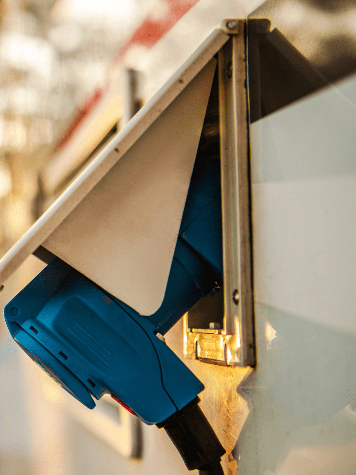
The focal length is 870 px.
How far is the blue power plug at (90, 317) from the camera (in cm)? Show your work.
Endpoints: (195, 168), (194, 398)
Actual span ≈ 9.3 cm
Span in pixels = √((195 - 194)² + (398 - 168)²) = 230 px
Depth = focal length · actual span / span in pixels = 870 · 9.3 / 230 = 35.2 cm
